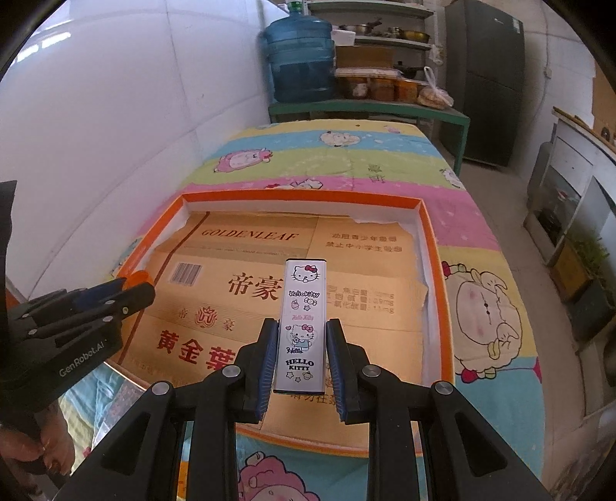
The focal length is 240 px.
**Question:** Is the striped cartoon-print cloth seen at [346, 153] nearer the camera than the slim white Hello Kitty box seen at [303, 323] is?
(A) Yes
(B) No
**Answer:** (B)

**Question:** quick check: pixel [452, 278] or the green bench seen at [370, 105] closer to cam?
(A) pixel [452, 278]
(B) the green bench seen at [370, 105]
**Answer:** (A)

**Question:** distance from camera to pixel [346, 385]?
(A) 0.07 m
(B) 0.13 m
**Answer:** (A)

